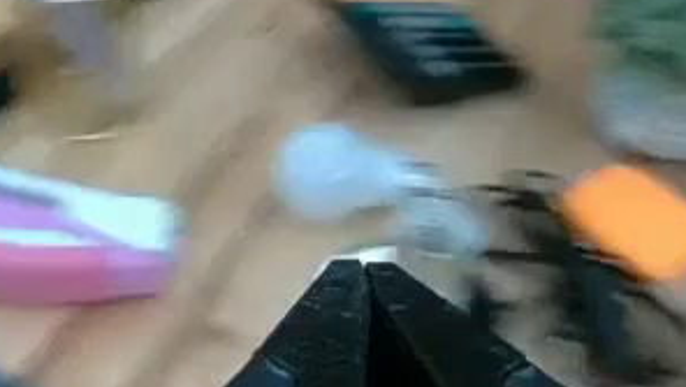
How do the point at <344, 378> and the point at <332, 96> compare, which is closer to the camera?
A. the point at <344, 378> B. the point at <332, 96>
A. the point at <344, 378>
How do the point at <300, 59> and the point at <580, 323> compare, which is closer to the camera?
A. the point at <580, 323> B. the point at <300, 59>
A. the point at <580, 323>
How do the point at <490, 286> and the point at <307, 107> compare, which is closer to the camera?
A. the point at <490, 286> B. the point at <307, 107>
A. the point at <490, 286>
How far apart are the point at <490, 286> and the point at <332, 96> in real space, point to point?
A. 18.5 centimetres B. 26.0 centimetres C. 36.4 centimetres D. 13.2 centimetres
A. 18.5 centimetres
